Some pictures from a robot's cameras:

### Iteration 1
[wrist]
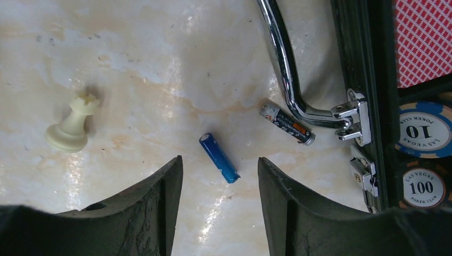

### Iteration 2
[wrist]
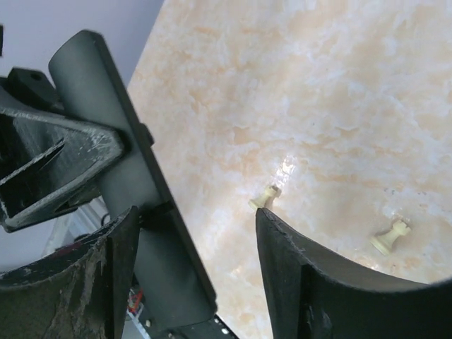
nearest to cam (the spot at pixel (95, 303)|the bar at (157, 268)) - The spot at pixel (95, 303).
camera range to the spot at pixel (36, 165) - 6.1 in.
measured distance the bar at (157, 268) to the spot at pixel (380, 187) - 11.2 in.
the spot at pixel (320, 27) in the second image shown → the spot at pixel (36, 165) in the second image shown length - 15.5 in.
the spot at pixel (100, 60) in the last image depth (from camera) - 5.6 in.
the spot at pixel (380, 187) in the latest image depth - 13.6 in.
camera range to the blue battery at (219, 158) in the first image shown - 6.5 in.
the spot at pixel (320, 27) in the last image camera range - 16.4 in.
